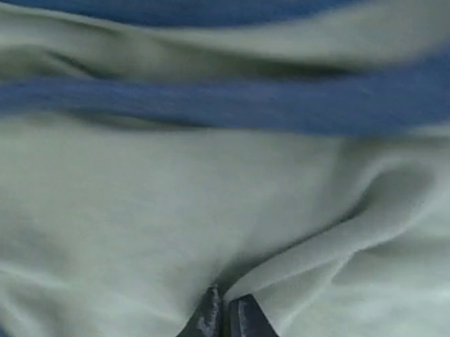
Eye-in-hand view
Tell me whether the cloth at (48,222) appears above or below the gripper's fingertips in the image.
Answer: Above
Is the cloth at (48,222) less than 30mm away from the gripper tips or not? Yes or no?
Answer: No
